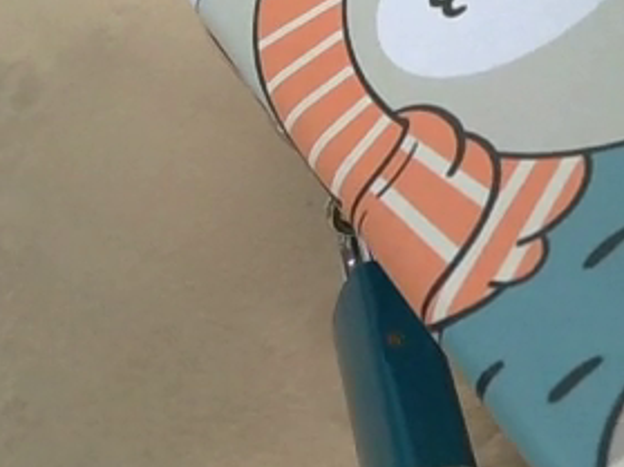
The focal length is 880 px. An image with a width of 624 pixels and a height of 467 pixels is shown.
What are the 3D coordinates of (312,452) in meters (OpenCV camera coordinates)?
(0.000, 0.036, 0.144)

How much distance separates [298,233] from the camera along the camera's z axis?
0.170m

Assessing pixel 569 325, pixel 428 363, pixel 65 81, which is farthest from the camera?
pixel 65 81

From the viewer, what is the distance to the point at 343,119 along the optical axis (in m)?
0.064

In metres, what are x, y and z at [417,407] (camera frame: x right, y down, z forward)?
(0.010, 0.017, 0.083)

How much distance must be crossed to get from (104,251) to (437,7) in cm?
15.3

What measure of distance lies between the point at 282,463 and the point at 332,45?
0.310 ft

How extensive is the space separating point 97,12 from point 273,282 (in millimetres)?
126

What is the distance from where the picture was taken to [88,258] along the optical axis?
0.677 ft

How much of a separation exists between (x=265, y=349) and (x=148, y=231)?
50mm

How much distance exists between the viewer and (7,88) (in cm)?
26.8

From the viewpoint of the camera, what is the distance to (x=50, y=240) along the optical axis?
8.59 inches

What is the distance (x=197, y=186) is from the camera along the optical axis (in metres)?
0.195

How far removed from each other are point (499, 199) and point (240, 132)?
14.7cm

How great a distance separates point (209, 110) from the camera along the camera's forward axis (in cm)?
20.6

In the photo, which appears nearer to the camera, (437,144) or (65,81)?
(437,144)

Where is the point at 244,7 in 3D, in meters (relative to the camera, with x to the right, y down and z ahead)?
(-0.005, -0.019, 0.077)

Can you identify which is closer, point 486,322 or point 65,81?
point 486,322

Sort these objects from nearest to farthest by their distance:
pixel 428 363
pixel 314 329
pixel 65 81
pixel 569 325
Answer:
pixel 569 325 → pixel 428 363 → pixel 314 329 → pixel 65 81

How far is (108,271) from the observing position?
19.9cm

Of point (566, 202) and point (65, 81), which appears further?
point (65, 81)

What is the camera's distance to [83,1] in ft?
0.876

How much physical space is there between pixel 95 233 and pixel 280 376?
0.240 ft
